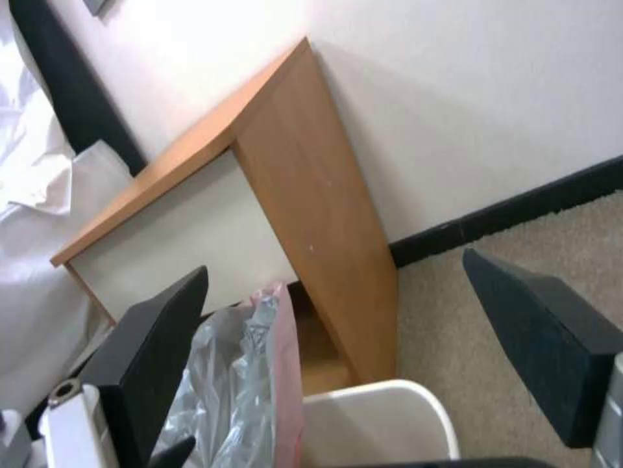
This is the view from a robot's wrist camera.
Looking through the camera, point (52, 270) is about 548 mm away.
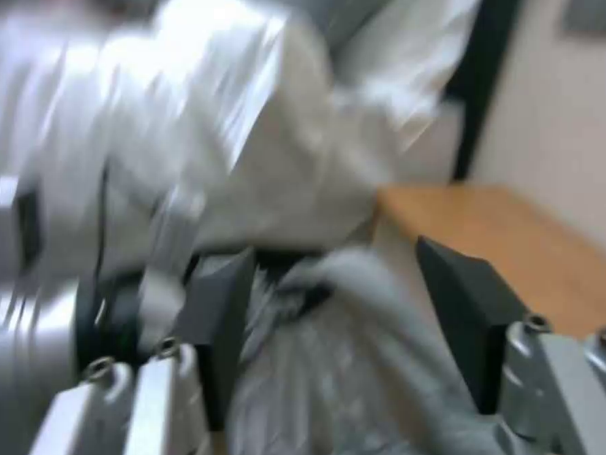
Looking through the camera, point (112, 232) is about 468 mm away.
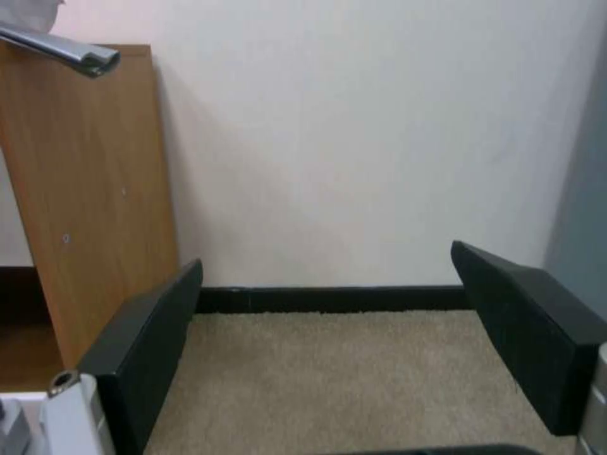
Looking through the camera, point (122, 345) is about 84 mm away.
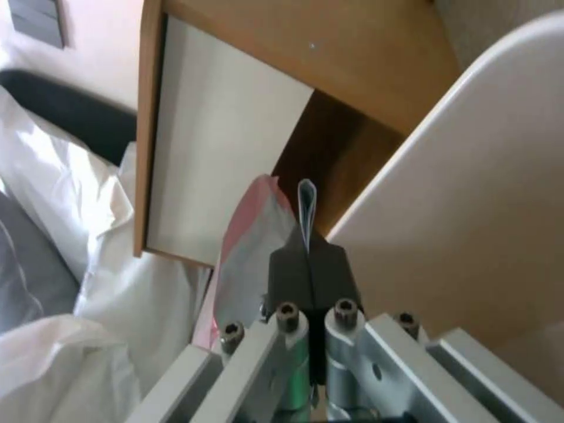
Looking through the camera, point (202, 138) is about 345 mm away.
